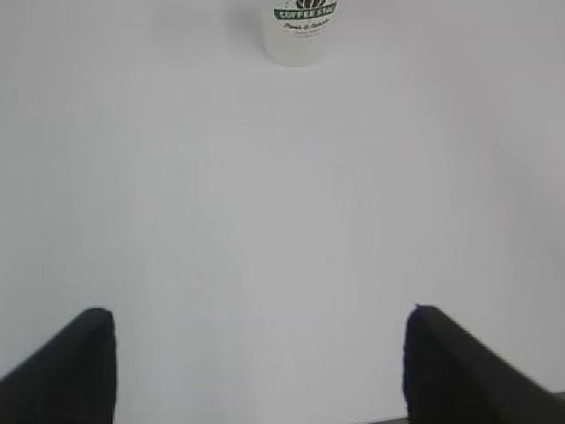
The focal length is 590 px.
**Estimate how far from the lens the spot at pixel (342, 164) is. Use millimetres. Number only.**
477

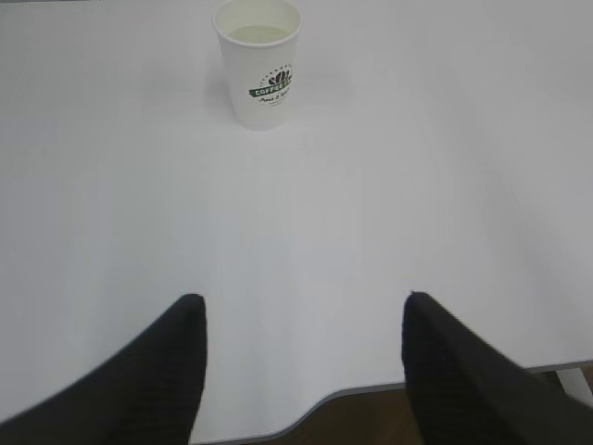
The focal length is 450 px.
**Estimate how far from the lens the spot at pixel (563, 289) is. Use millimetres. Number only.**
386

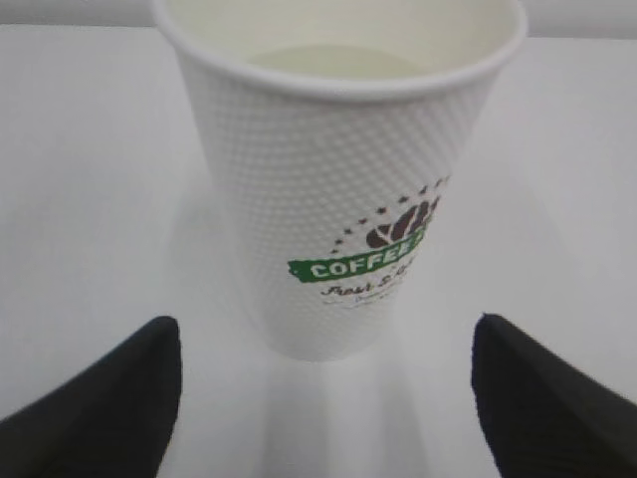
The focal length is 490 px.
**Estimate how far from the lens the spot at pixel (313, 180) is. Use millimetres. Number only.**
105

